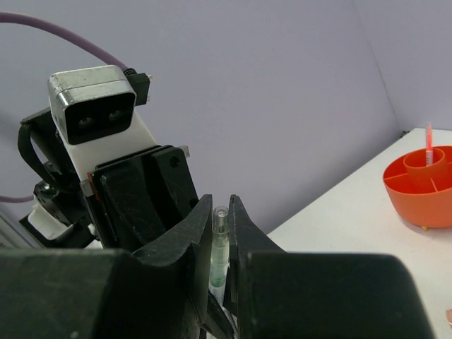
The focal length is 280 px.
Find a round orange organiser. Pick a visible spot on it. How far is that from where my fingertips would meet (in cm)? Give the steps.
Where the fingertips would meet: pixel (221, 203), depth ≈ 14.9 cm
Round orange organiser: pixel (418, 187), depth ≈ 49.5 cm
Ahead = object depth − fingertip depth = 49.5 − 14.9 = 34.6 cm
Right of the fingertips ≈ 34.2 cm
Down from the fingertips ≈ 1.7 cm
Total distance = √(ahead² + right² + down²) = √(34.6² + 34.2² + 1.7²) = 48.7 cm
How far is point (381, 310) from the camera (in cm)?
3.0
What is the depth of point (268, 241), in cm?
8.6
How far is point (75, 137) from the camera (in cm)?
16.9
